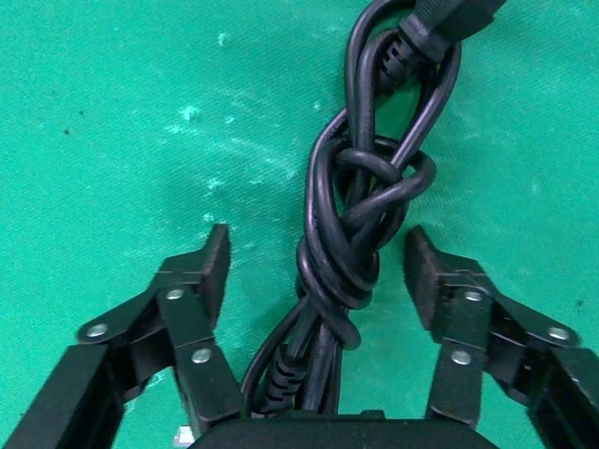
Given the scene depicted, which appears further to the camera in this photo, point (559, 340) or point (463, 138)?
point (463, 138)

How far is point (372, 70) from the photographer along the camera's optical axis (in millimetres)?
138

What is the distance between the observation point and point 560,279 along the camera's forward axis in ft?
0.542

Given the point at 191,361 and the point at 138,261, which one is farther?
the point at 138,261

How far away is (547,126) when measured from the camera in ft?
0.498

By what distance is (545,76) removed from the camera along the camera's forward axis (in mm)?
148

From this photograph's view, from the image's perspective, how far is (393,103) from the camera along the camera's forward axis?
0.499 feet

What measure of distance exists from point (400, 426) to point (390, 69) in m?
0.111

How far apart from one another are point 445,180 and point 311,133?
54 millimetres

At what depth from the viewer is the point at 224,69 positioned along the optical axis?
0.155 m

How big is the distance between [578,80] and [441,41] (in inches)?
2.38

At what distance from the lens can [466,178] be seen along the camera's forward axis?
0.512ft

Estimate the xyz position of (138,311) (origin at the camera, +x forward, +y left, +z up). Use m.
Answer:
(0.110, 0.044, -0.024)

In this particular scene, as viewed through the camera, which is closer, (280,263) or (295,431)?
(295,431)

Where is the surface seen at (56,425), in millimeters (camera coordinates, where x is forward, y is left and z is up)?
(76, 46, -38)

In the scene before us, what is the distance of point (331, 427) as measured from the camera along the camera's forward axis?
7.2 cm

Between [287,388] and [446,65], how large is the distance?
0.431ft

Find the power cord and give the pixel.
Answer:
(359,200)
